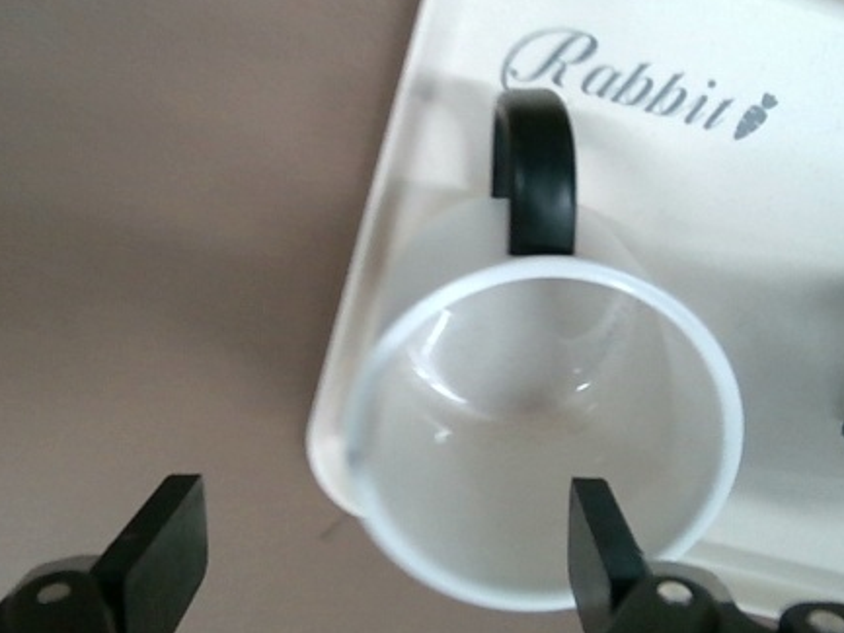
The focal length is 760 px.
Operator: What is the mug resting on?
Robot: A white tray
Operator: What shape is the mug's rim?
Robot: The mug's rim is round.
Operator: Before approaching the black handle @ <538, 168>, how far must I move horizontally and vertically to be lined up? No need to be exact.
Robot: About 1 inch to the right and 3 inches up.
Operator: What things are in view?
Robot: A white mug with a black handle, a white tray with writing on it, a brownish surface and two black gripper fingers are in view.
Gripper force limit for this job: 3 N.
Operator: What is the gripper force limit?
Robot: The gripper force limit is 3 N.
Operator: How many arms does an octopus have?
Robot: An octopus has eight arms.
